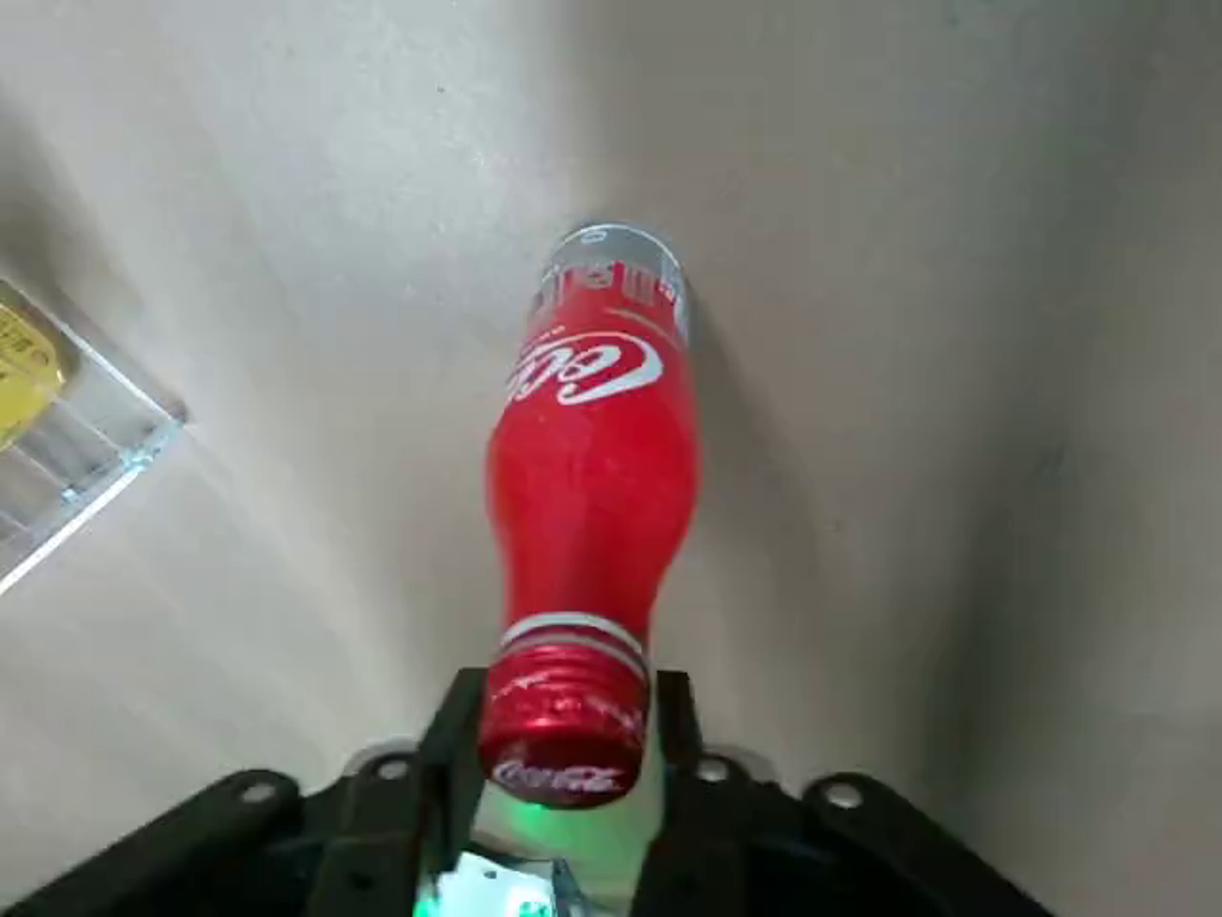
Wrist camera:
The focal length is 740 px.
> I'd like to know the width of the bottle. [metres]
0.045 metres
